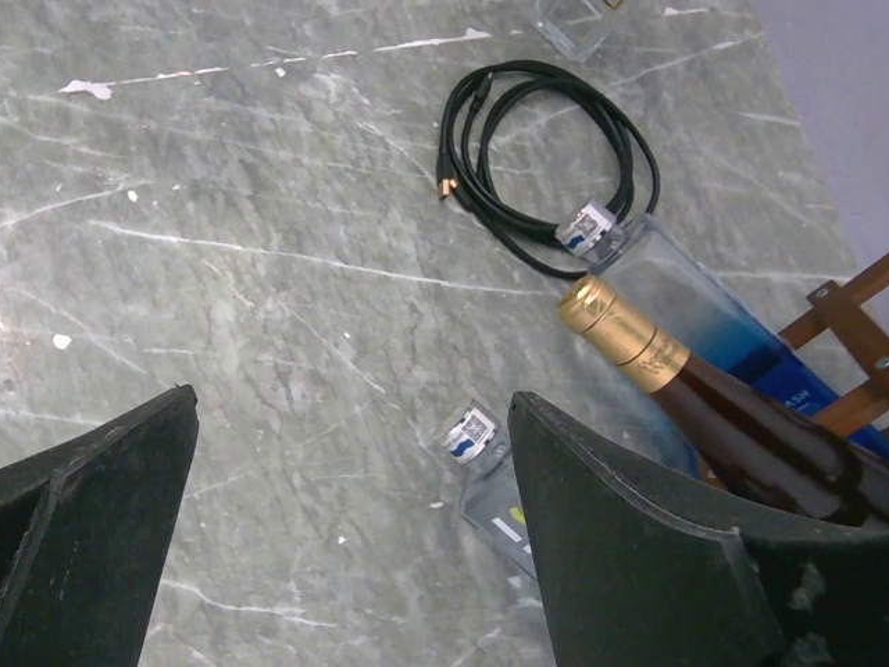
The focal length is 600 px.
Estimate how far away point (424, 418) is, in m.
0.415
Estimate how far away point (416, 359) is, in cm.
42.2
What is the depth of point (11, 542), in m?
0.075
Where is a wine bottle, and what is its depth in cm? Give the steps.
Position in the image: (779, 459)
Edge pixels: (713, 470), (762, 394)
Span in the image = sqrt((762 - 713)^2 + (470 - 394)^2) = 90 px
True span ≈ 4.5 cm
Distance from the camera = focal length * true span / span in the image = 600 * 4.5 / 90 = 30.0 cm
